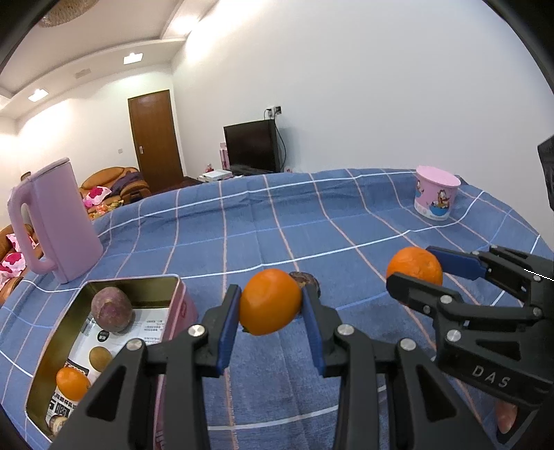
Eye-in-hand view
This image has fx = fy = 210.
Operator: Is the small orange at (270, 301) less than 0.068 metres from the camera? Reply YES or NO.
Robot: NO.
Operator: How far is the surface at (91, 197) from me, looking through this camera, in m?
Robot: 2.310
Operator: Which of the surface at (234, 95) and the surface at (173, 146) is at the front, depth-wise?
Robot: surface at (234, 95)
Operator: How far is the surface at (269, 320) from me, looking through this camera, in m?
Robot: 0.104
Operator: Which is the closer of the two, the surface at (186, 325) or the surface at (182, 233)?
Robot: surface at (186, 325)
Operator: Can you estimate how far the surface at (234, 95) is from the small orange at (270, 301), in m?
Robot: 2.304
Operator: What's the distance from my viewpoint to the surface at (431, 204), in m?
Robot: 0.312
